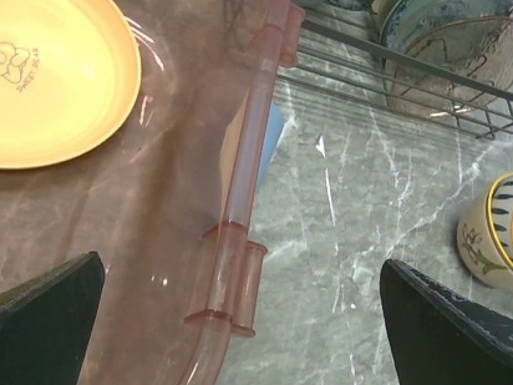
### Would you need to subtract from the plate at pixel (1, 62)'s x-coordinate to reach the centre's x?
no

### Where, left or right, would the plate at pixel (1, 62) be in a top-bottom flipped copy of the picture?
left

